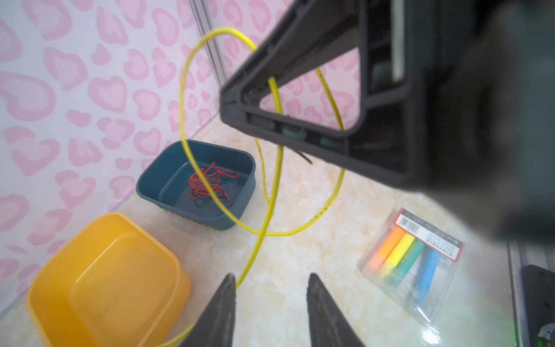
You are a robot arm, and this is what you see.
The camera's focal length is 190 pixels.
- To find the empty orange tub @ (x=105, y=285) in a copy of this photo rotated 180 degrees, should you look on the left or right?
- right
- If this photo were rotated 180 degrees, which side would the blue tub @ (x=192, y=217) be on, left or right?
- right
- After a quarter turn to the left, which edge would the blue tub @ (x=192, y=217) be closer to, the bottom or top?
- bottom
